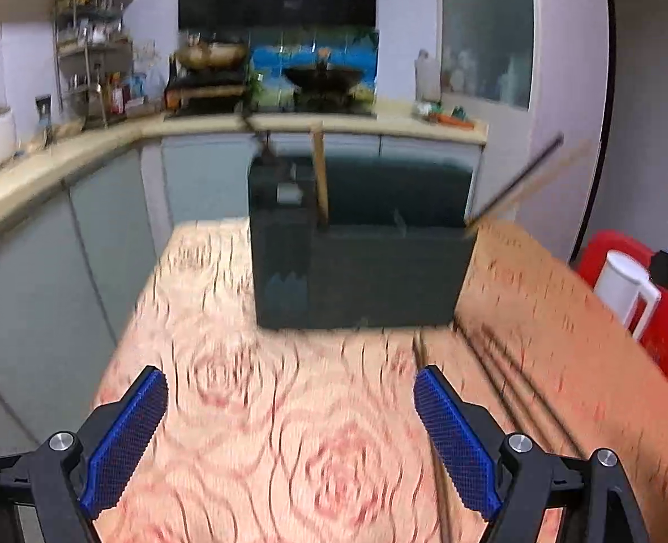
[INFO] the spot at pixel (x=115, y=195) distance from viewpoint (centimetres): 85.5
